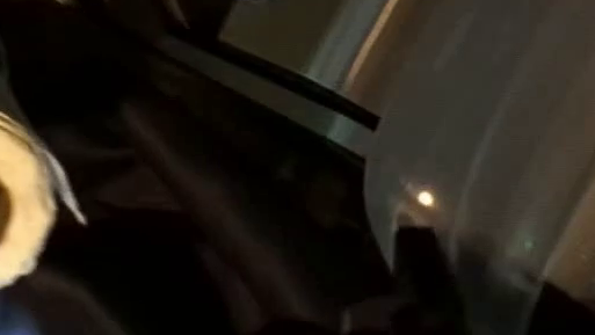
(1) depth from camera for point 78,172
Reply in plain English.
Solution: That's 650 mm.
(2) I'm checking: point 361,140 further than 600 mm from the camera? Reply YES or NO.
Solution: NO
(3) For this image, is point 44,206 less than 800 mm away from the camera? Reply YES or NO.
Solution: YES
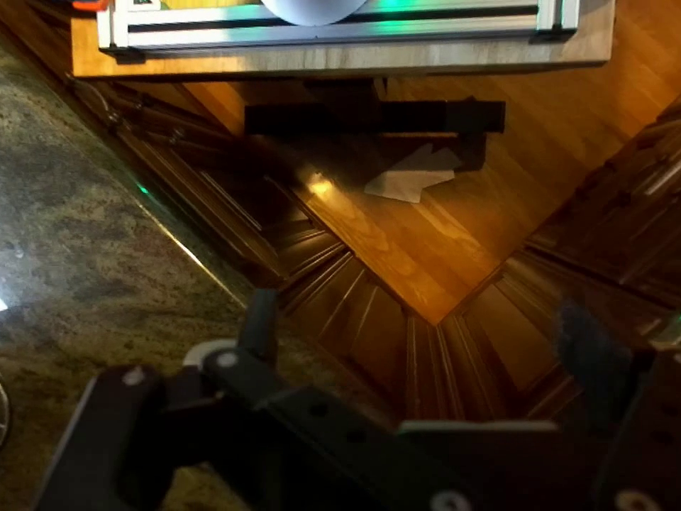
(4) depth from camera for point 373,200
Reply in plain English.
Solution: That's 1430 mm.
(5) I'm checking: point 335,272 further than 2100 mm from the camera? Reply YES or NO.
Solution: NO
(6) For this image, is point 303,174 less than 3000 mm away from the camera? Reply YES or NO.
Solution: YES
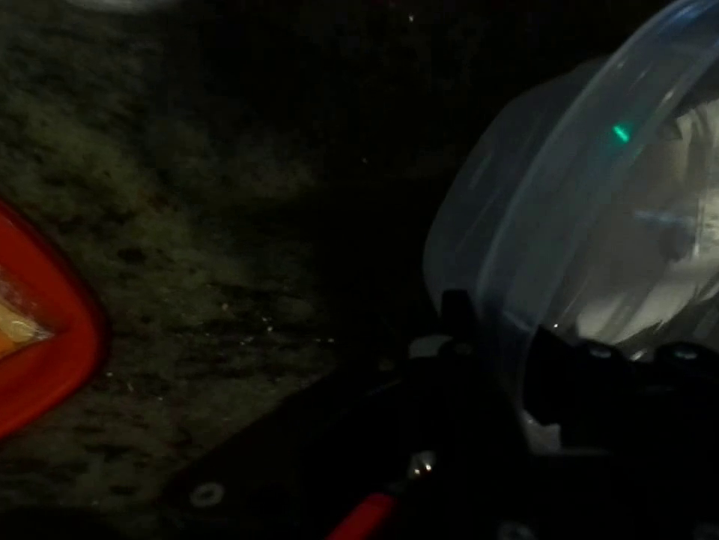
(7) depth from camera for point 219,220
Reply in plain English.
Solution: That's 297 mm.
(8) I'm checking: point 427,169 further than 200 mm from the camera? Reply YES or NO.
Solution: YES
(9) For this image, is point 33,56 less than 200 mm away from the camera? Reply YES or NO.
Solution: NO
